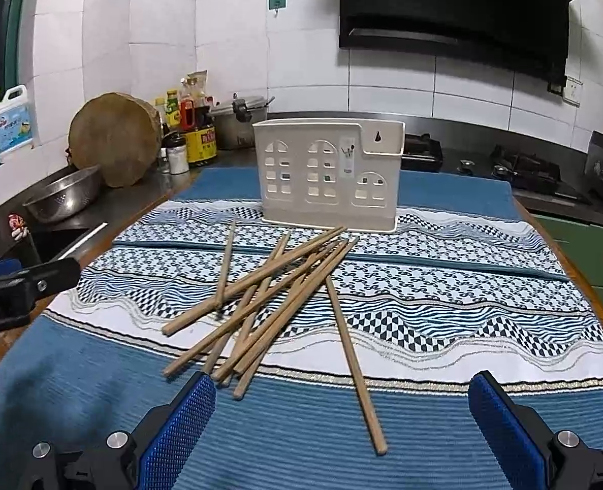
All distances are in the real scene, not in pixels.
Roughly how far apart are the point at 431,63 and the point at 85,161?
1.264 m

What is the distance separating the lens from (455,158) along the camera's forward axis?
95.0cm

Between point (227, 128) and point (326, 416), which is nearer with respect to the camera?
point (326, 416)

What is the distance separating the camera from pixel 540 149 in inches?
37.99

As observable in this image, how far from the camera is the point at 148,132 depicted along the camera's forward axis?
762 mm

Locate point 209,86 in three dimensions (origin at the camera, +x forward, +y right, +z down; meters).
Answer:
(1.208, -0.414, -0.702)

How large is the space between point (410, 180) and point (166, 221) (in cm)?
45.0

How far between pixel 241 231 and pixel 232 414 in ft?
0.913

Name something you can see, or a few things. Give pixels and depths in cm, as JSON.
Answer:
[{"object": "stove", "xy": [518, 170], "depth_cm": 81.4}]

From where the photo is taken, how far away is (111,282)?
35.2 centimetres

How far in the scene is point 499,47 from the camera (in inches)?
32.31

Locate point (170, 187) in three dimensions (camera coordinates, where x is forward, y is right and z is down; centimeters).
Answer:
(77.0, -34.6, -15.9)

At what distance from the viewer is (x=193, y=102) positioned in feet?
2.855

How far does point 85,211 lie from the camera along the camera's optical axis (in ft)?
2.330

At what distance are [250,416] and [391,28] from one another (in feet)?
4.039

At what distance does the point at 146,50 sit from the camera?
2.772ft

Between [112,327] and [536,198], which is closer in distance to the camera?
[112,327]

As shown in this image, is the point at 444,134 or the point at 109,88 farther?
the point at 444,134
